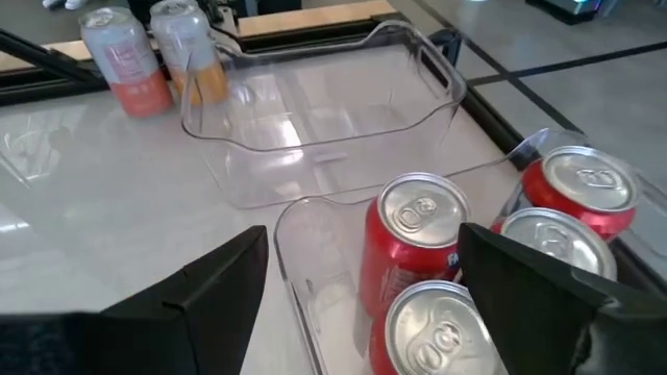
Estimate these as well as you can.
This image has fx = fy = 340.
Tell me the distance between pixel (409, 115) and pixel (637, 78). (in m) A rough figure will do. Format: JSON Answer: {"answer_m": 2.36}
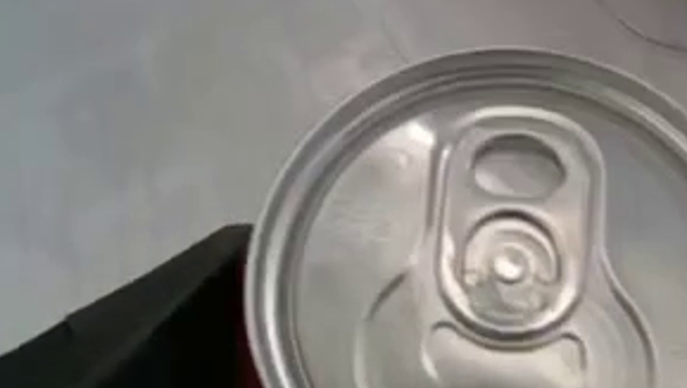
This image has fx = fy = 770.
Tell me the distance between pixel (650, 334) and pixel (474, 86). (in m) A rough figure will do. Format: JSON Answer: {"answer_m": 0.04}
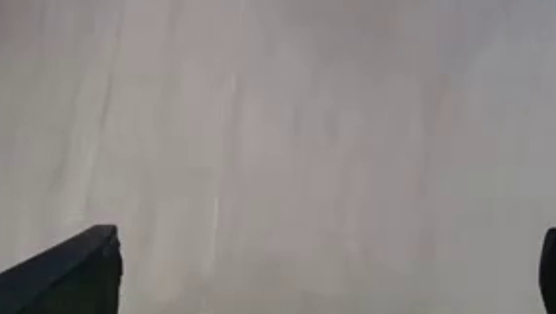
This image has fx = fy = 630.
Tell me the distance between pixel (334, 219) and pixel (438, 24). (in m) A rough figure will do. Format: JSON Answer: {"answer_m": 0.08}
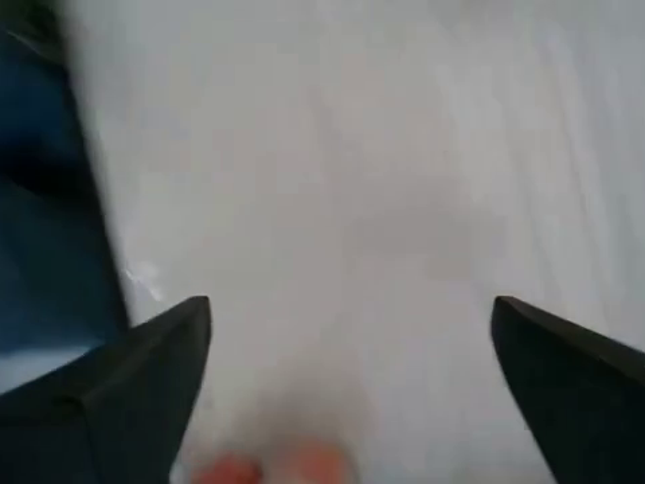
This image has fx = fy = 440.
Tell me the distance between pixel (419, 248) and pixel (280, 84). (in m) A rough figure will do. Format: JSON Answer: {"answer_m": 0.15}
